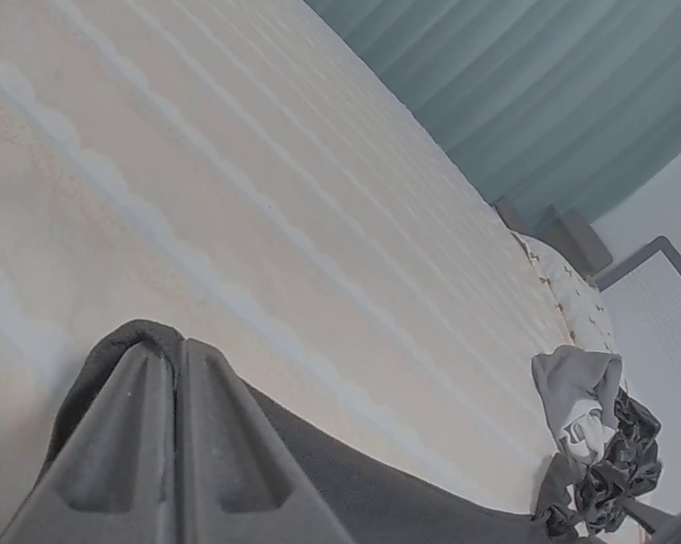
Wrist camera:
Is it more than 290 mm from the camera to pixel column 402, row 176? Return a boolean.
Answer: True
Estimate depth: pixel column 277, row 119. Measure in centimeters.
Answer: 34.2 cm.
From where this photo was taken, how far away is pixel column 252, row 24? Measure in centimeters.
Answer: Maybe 45.1 cm.
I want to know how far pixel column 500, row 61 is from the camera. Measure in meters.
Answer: Around 1.436 m.
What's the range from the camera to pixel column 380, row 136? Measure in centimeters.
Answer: Around 64.8 cm.
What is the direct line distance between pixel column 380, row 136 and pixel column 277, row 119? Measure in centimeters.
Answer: Just about 33.6 cm.
